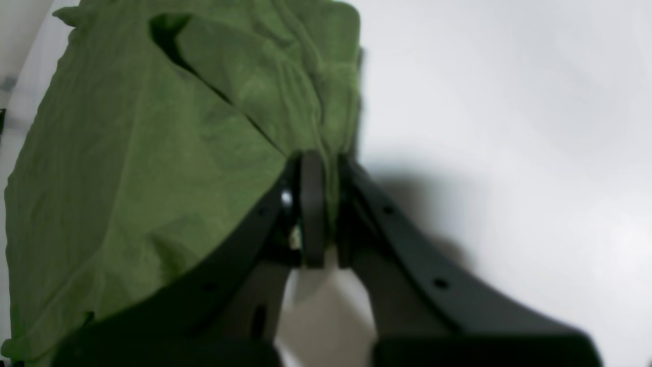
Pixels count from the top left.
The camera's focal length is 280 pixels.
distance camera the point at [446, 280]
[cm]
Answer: 5.8
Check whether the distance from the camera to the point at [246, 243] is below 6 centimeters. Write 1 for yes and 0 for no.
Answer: 0
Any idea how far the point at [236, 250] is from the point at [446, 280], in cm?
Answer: 4.9
